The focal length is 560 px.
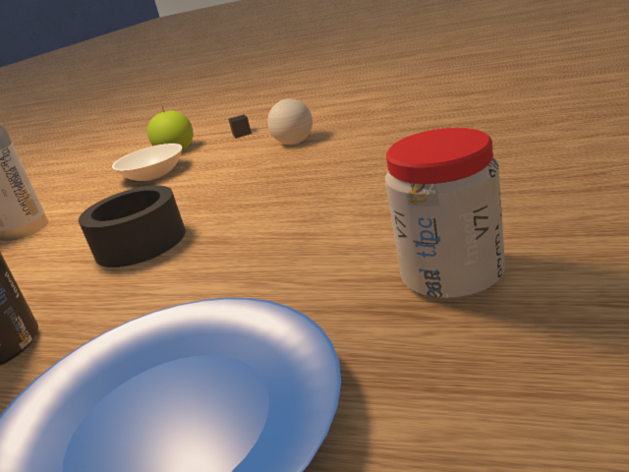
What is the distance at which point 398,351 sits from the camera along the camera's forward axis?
38.0 centimetres

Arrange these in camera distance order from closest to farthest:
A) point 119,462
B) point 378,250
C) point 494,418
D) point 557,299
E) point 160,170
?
point 494,418 < point 119,462 < point 557,299 < point 378,250 < point 160,170

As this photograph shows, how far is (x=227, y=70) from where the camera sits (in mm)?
1615

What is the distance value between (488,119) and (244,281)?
442 millimetres

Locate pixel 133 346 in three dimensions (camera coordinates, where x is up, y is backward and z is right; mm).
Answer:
(-84, -429, -138)

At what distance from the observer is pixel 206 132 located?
1.024m

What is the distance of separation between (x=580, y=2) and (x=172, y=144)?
3.688ft

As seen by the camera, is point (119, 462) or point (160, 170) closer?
point (119, 462)

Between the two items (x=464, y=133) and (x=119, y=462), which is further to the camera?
(x=464, y=133)

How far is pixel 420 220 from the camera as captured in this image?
0.392 m

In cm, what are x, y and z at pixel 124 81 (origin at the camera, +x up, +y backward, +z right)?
(51.1, -186.3, -62.7)

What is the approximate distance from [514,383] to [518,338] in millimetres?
42

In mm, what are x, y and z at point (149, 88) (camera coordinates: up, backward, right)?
(417, -1605, -468)

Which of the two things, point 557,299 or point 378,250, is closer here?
point 557,299

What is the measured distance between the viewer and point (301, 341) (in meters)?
0.385

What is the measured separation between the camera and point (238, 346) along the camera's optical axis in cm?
41.0

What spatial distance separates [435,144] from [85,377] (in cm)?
30.2

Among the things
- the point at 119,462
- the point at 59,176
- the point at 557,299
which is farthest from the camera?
the point at 59,176

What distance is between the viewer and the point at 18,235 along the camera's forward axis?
726 mm

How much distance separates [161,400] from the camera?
1.245 ft

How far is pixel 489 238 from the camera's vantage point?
39.9cm

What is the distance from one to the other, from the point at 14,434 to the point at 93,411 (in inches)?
1.90

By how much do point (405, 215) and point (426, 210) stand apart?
0.73 inches
